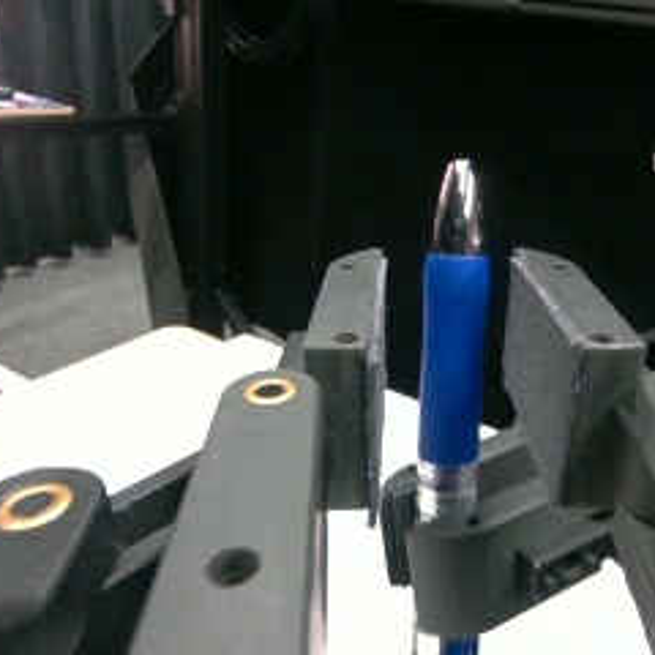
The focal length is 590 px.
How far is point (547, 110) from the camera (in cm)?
86.8
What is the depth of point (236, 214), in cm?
132.0
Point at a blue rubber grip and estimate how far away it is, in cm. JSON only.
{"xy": [457, 277], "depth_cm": 11.0}
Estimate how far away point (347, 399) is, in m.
0.083
